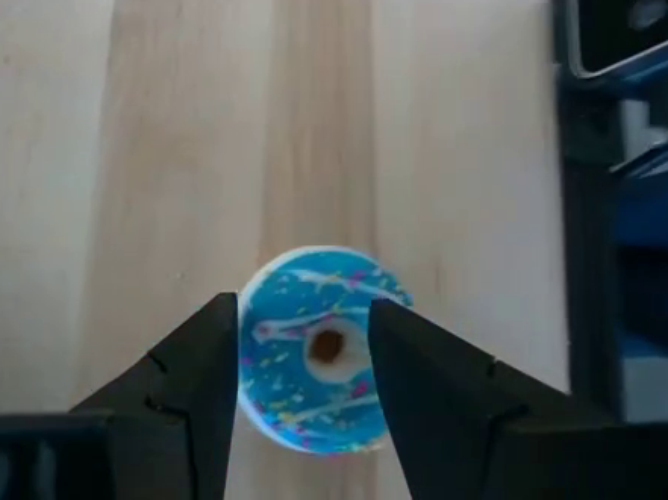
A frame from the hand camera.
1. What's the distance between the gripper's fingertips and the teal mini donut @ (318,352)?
0.008 m
